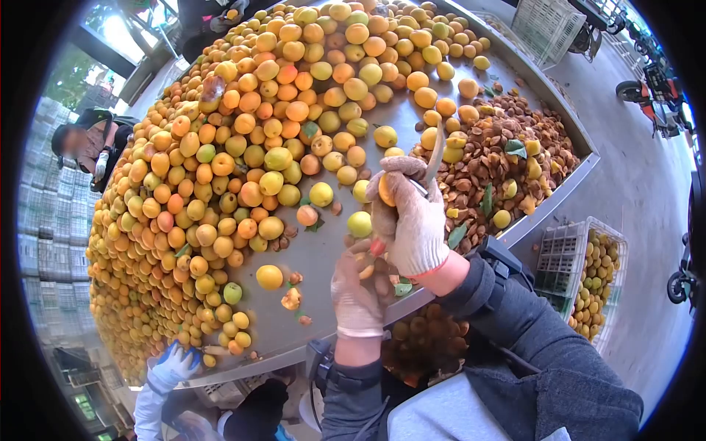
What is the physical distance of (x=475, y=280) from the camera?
0.24m

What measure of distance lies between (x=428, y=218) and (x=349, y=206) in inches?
8.84

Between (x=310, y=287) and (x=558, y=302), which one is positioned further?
(x=558, y=302)

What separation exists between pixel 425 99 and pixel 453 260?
331 mm

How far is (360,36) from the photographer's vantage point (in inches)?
13.25

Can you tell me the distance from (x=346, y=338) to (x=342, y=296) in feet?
0.19

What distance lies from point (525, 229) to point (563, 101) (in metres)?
0.39

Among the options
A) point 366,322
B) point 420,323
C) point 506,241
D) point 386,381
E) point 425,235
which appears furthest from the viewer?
point 420,323

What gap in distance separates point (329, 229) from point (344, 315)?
0.639 feet

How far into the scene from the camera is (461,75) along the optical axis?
0.46 metres

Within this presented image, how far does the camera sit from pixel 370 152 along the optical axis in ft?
1.42

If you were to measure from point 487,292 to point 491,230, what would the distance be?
6.78 inches

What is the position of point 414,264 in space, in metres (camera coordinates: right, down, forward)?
(0.055, 0.046, 0.237)

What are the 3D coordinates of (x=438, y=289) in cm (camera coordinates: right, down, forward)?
(9.0, 8.0, 25.4)

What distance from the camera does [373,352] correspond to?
27.3 cm

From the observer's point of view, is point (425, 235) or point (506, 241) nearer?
point (425, 235)

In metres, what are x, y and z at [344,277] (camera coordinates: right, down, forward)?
(-0.023, 0.067, 0.271)

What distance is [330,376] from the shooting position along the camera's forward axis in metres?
0.27

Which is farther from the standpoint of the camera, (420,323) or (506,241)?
(420,323)

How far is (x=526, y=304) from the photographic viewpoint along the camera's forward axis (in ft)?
0.75

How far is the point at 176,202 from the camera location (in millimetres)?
322

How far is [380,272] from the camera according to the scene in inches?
11.41

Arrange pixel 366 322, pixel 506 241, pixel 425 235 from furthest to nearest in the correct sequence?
pixel 506 241 > pixel 366 322 > pixel 425 235
